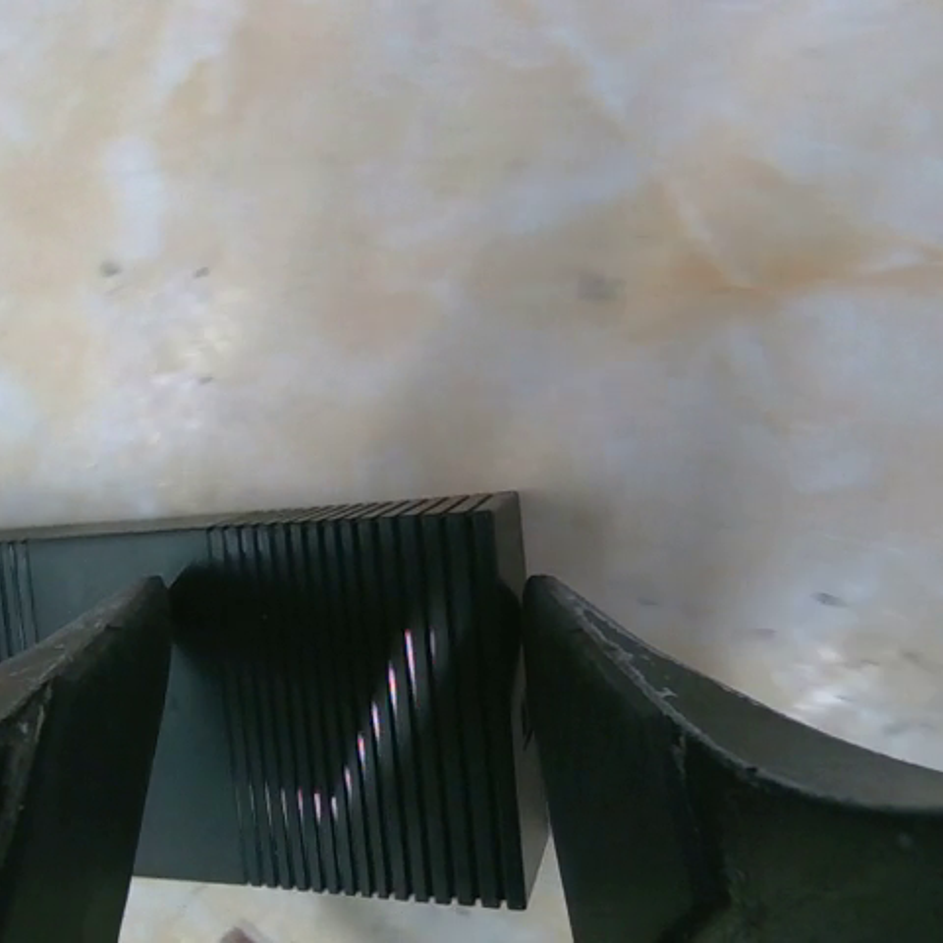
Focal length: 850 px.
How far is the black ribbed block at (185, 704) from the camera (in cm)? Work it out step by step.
Real span ≈ 6.4 cm
Opposite edges: (172, 522), (199, 879)
Apparent span = √((199 - 172)² + (879 - 522)²) = 358 px
Depth = focal length × real span / apparent span = 850 × 6.4 / 358 = 15.2 cm
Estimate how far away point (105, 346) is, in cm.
18.2
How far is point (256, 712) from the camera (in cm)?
14.7
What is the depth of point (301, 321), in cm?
16.9
